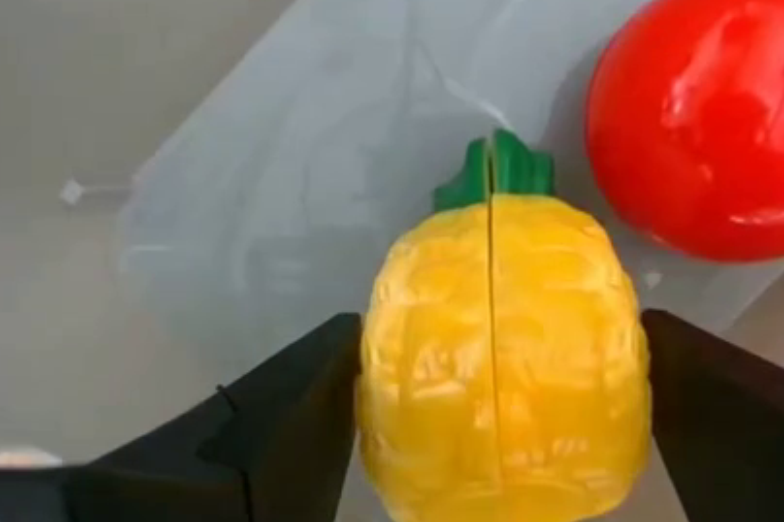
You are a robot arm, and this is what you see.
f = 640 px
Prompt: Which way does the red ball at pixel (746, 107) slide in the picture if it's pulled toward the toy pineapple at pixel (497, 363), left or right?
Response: left

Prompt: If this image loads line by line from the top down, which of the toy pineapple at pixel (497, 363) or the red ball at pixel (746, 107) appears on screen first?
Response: the red ball

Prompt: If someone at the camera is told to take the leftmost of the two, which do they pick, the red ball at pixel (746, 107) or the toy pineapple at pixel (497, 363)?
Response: the toy pineapple

